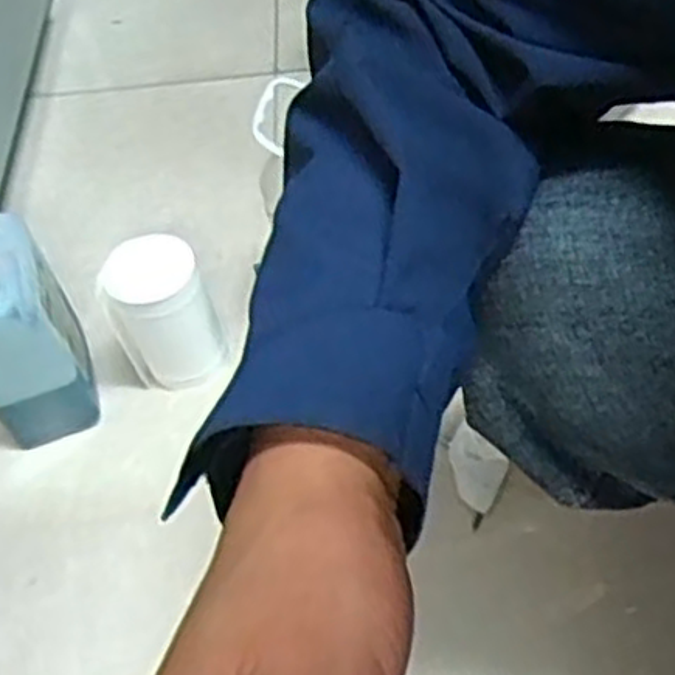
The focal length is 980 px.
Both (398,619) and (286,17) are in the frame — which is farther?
(286,17)

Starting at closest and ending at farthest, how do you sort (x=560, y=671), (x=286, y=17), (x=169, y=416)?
(x=560, y=671) → (x=169, y=416) → (x=286, y=17)

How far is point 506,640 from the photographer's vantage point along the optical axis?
68.6 centimetres

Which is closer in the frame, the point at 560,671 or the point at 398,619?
the point at 398,619

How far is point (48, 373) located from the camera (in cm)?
76.8

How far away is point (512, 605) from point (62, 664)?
318 mm

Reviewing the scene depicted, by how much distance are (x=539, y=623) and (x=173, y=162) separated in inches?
22.90

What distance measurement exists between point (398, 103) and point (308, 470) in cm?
13.5

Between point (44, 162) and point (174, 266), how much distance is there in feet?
1.01

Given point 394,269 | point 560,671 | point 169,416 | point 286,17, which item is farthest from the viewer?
point 286,17

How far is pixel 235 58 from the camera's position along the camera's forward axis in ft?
3.53

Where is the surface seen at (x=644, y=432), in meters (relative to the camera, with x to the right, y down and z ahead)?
(0.121, 0.037, 0.381)

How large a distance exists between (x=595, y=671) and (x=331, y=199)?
1.538 feet

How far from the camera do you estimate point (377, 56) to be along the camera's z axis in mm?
348

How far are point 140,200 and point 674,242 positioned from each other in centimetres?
69.6

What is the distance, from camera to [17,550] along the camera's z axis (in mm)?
783

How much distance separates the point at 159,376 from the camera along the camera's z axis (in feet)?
2.69

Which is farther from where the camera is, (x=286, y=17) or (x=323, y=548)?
(x=286, y=17)

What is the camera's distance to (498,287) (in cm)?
37.0

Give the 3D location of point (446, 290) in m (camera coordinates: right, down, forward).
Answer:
(0.035, -0.015, 0.315)

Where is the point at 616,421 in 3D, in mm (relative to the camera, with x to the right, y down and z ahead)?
(110, 33, 381)

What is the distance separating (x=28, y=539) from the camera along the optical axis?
787 mm

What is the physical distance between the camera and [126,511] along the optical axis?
794 millimetres
